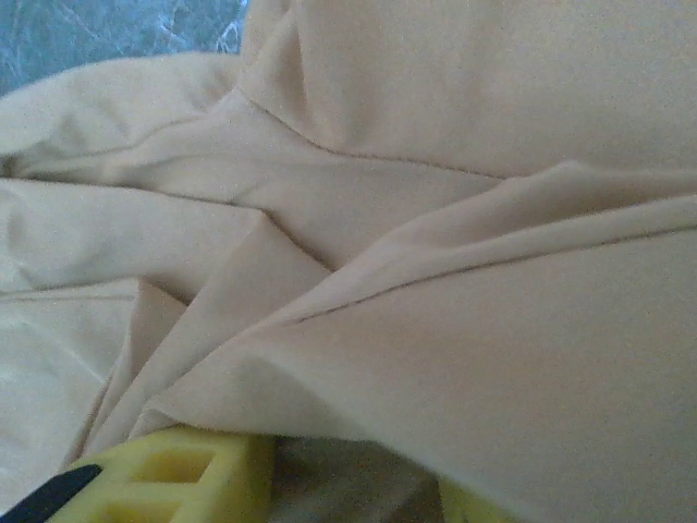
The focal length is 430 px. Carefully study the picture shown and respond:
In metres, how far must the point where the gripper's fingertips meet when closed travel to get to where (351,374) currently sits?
0.035

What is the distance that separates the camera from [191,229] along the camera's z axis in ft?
0.403

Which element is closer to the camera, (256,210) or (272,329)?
(272,329)

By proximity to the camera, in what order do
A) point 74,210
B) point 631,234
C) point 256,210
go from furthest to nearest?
1. point 74,210
2. point 256,210
3. point 631,234

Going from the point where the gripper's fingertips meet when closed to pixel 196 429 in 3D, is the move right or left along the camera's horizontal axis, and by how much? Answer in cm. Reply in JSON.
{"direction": "left", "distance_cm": 2.8}

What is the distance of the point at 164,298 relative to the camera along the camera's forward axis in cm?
12.4

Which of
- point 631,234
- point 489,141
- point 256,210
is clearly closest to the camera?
point 631,234

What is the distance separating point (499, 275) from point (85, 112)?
0.133m

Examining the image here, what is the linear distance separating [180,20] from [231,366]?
0.094 meters

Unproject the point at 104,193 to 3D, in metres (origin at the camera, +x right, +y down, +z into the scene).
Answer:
(-0.077, -0.020, 0.131)

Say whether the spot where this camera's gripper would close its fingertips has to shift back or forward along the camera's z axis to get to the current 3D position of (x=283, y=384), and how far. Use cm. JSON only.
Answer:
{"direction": "back", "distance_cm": 2.4}

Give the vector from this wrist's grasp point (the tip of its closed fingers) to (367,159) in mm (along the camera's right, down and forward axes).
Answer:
(3, -58, 7)

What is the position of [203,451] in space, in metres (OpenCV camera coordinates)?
(-0.025, 0.032, 0.070)

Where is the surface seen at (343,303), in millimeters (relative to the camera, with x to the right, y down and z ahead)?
(-2, 8, 75)

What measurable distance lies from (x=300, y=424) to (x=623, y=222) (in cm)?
6.3

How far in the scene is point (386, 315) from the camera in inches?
2.78

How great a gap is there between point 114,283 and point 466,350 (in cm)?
11.6

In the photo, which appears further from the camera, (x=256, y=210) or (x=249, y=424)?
(x=256, y=210)

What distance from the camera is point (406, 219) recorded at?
99 mm

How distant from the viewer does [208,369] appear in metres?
0.077

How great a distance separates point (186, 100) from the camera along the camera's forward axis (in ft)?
0.387

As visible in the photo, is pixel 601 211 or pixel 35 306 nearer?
pixel 601 211

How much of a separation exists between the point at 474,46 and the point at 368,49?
2.3 centimetres

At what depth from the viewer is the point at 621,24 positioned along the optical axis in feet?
0.247

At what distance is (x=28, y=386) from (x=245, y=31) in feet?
0.518

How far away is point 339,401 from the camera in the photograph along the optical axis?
0.207ft

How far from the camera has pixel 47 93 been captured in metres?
0.131
